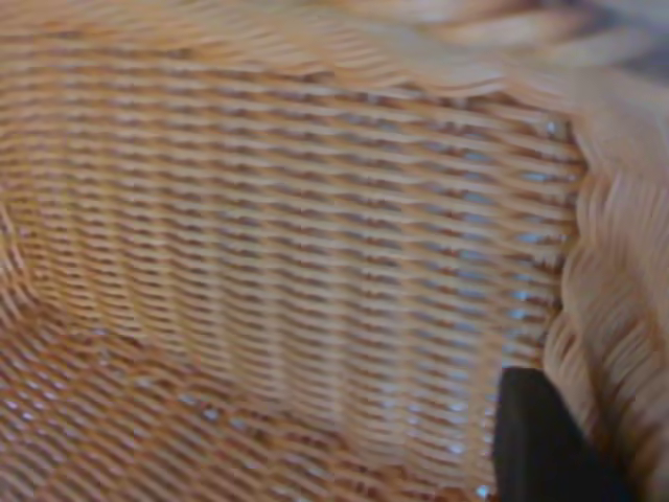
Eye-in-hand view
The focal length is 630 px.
The estimated depth of the spot at (510, 405) from the camera is 11 cm.
The range from the camera to the spot at (527, 445) is 10 cm.
